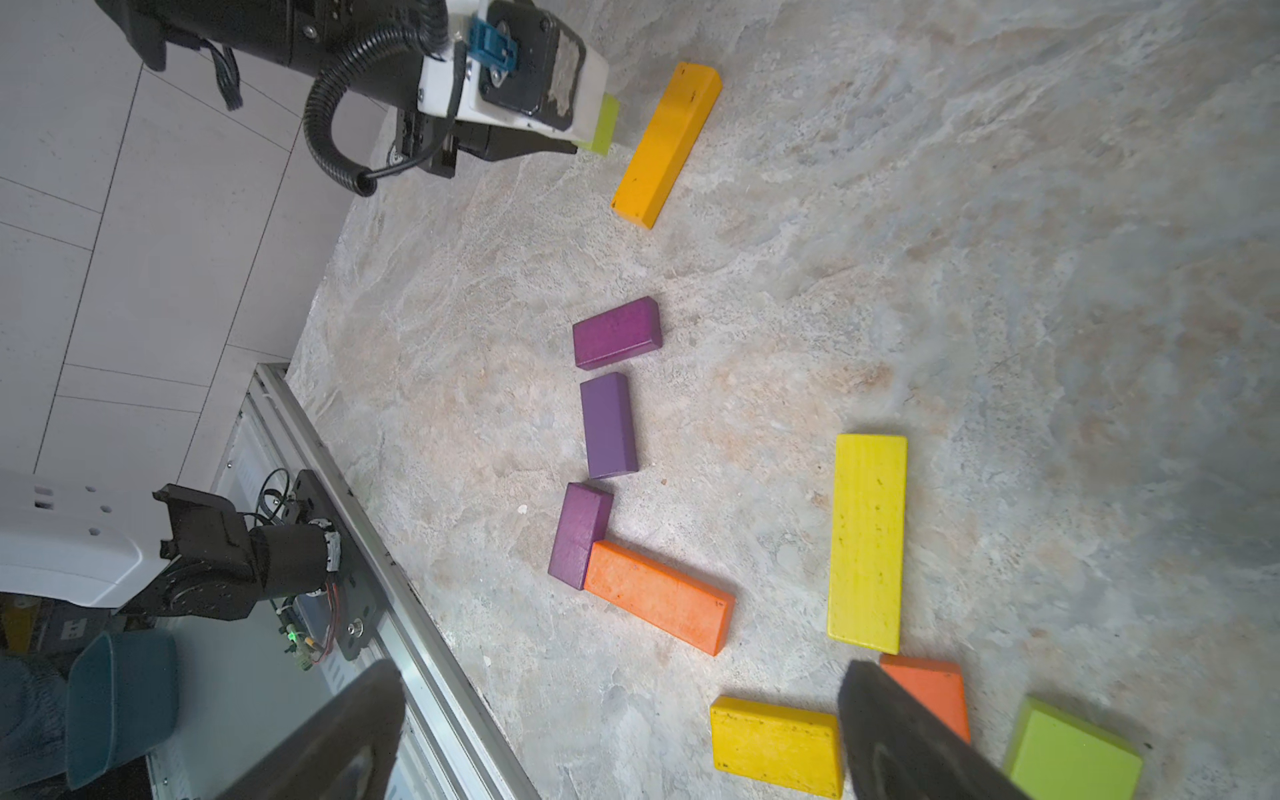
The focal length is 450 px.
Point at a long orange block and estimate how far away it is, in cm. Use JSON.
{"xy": [673, 601], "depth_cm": 25.4}
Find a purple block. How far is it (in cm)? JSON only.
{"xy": [620, 335], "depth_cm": 29.4}
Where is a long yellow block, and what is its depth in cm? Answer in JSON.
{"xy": [771, 743], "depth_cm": 22.0}
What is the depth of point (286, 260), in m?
0.580
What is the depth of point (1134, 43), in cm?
18.9
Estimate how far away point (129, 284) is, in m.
0.500
